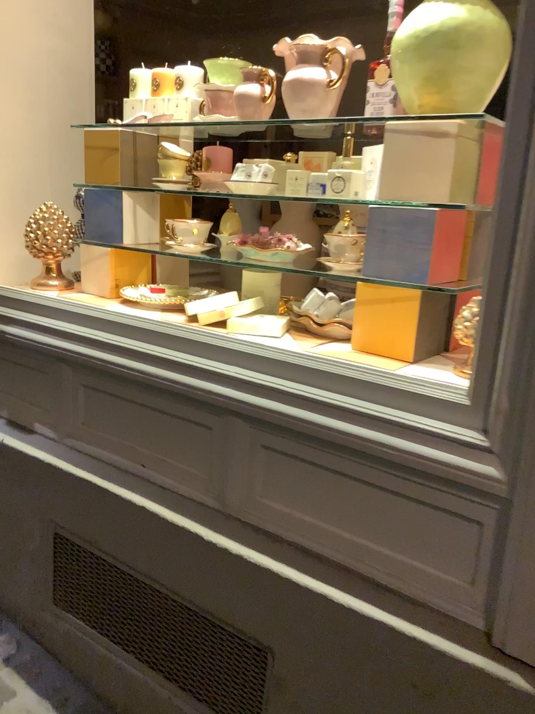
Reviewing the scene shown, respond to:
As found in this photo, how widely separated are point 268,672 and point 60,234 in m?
1.30

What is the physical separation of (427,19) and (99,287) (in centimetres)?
108

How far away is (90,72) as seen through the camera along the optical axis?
1.99m

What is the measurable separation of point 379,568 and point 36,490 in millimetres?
877

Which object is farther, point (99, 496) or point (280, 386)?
point (99, 496)

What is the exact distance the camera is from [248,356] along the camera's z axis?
1202mm

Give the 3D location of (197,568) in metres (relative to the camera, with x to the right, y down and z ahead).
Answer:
(-0.14, 0.41, 1.24)

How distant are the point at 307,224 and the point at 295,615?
1.32 meters

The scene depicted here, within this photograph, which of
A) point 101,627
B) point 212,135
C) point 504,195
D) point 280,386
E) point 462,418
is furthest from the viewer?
point 212,135

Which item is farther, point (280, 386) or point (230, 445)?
point (230, 445)

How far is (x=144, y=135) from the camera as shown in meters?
1.64

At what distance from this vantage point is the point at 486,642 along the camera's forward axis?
95cm

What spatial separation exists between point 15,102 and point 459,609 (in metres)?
1.71

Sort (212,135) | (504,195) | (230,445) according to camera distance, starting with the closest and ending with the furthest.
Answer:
(504,195) → (230,445) → (212,135)

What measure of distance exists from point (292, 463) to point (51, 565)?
2.57 ft

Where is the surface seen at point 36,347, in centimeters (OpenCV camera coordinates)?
(-57, -2, 155)

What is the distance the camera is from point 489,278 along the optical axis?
90 centimetres

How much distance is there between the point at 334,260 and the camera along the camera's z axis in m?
1.87

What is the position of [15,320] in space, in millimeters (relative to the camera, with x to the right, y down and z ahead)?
(-639, -93, 1601)

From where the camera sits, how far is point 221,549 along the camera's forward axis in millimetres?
1179

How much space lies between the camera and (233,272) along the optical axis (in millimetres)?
2122

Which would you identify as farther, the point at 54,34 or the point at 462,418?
the point at 54,34

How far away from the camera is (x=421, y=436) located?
3.23 ft
